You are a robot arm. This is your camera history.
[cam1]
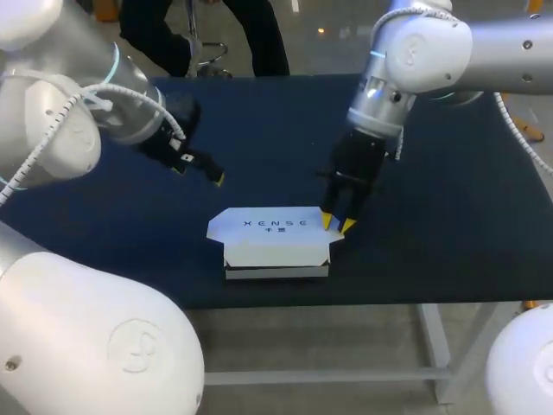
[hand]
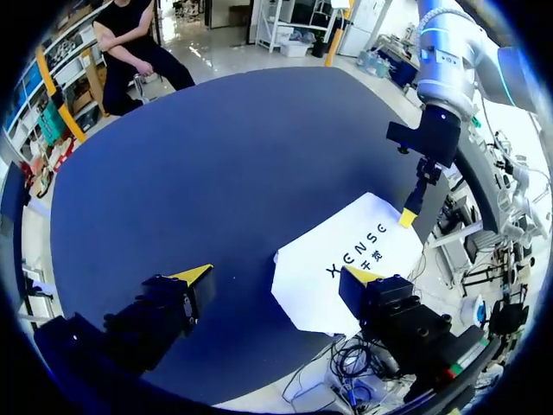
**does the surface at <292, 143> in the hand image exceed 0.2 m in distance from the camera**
yes

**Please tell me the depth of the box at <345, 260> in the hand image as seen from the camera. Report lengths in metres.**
0.246 m

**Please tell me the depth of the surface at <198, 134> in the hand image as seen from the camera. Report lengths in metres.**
0.336 m

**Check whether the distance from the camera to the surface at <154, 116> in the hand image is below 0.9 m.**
yes

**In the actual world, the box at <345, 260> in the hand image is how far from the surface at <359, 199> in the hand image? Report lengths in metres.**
0.107 m

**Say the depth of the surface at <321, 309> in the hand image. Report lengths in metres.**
0.213 m

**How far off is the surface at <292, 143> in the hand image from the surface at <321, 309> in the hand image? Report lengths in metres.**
0.307 m

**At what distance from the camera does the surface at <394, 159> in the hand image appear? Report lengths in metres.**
0.407 m

